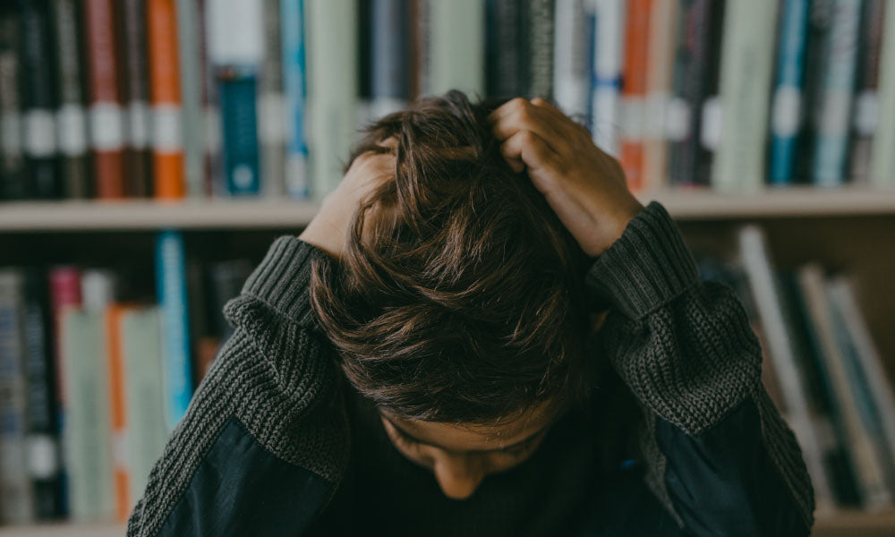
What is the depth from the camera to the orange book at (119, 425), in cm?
84.2
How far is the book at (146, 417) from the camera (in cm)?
83.4
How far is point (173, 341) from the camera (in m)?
0.82
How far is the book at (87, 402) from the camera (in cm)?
83.3
